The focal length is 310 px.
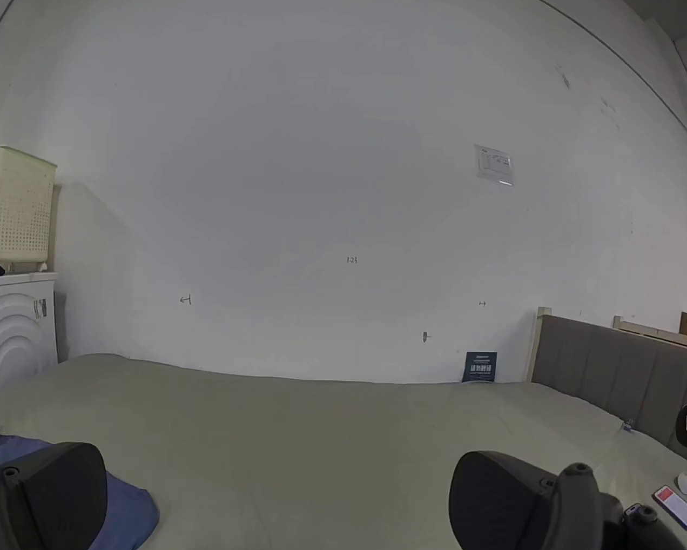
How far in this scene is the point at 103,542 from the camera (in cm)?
21.0

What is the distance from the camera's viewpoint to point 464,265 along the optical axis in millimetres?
1276

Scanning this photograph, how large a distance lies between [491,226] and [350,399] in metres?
0.968

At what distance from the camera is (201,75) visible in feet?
3.538

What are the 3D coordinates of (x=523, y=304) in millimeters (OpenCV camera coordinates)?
(873, 120, 1334)

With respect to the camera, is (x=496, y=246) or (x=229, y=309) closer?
(x=229, y=309)

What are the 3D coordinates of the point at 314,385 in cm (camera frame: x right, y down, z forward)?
(-9.8, 39.5, 104.6)

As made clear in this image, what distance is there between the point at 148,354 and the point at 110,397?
436mm

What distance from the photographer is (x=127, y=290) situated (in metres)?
1.039

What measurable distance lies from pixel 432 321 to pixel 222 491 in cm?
103.7

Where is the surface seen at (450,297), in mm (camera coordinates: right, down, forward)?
(456, 87, 1265)

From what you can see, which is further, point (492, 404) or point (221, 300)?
point (221, 300)

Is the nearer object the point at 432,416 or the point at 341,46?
the point at 432,416

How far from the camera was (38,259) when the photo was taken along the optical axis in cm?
83.2

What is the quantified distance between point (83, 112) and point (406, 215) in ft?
5.211

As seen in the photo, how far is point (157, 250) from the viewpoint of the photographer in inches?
41.85

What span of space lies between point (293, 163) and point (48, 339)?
1.248 m

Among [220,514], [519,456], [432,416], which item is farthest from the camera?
[432,416]

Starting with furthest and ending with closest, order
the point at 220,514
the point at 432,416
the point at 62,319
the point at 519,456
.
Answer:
the point at 62,319
the point at 432,416
the point at 519,456
the point at 220,514

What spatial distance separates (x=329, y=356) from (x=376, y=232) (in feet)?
1.711

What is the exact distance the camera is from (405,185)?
1.228 meters

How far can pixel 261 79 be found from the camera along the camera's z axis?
112.4 centimetres

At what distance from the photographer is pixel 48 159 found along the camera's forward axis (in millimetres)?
948
